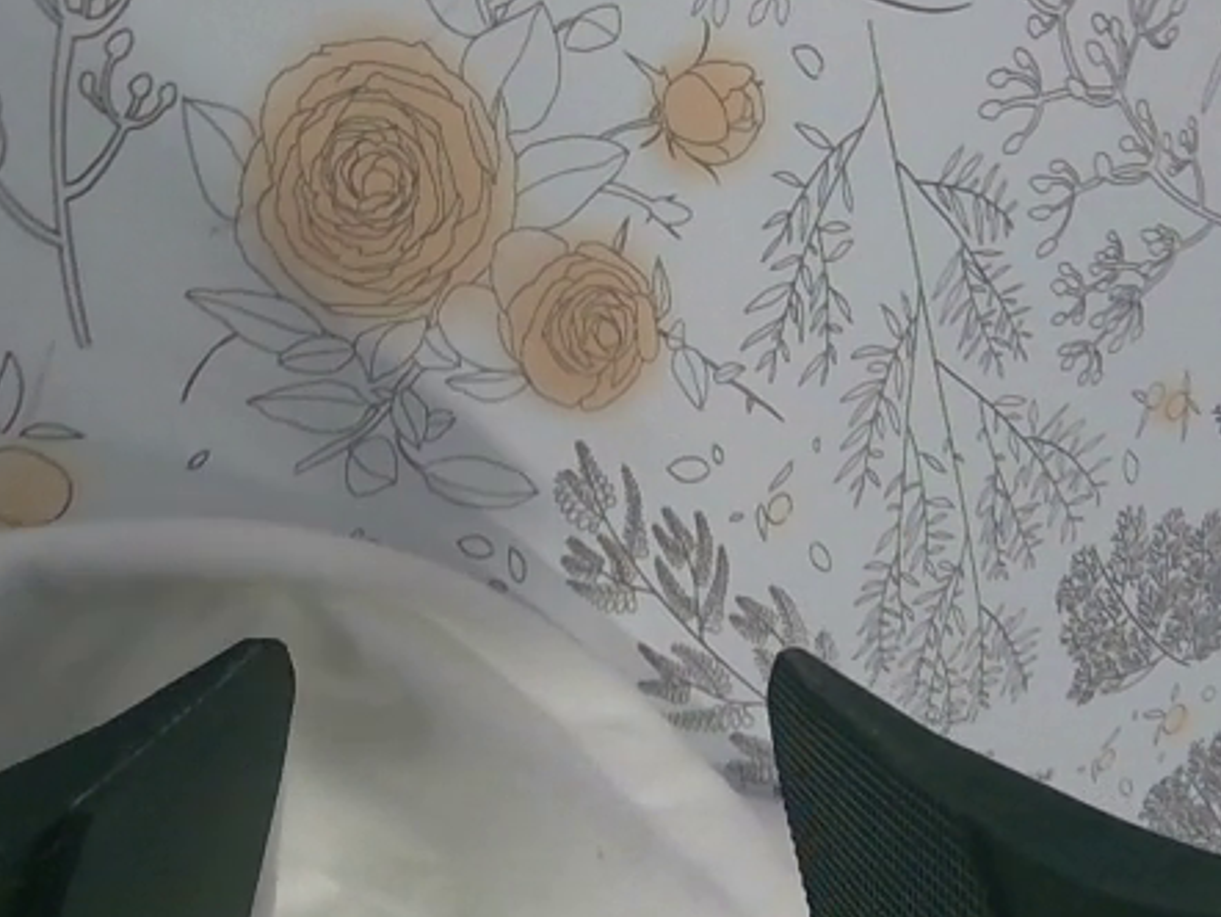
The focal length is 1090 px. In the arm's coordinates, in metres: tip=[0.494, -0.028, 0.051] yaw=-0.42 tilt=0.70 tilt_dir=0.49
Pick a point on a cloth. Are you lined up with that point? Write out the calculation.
Cloth: pixel (893, 272)
Going straight down, the gripper lands at: (434, 591)
Error right in the image ≈ 0.092 m
Error up in the image ≈ 0.047 m
Image right, in the arm's axes = (cos(yaw), sin(yaw)) = (cos(-0.42), sin(-0.42)) = (0.913, -0.408)
Image up, in the arm's axes = (-sin(yaw), cos(yaw)) = (0.408, 0.913)
Move = error right * image right + error up * image up = 0.092 * (0.913, -0.408) + 0.047 * (0.408, 0.913) = (0.103, 0.005) m
New position = tip + move = (0.494, -0.028) + (0.103, 0.005) = (0.597, -0.023) m
Distance to move = sqrt(0.103^2 + 0.005^2) = 0.103 m
Lined up (within 0.02 m)? 0.103 >= 0.02, so no
